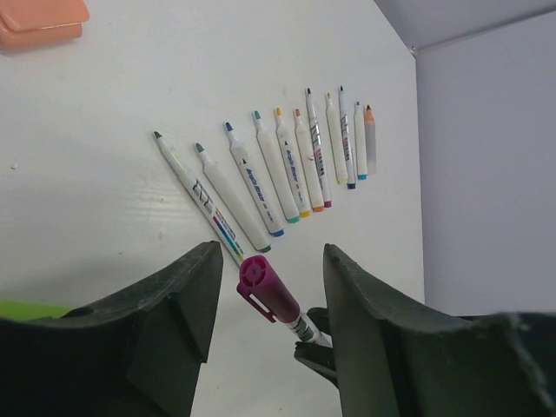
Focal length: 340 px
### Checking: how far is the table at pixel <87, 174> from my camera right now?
187 mm.

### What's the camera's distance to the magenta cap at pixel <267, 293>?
118 mm.

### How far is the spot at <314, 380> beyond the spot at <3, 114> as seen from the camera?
209 mm.

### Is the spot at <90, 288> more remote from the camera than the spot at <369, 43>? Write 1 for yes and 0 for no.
0

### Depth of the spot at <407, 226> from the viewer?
658 mm.

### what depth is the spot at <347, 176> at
428 mm.

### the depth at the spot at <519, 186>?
682 mm.

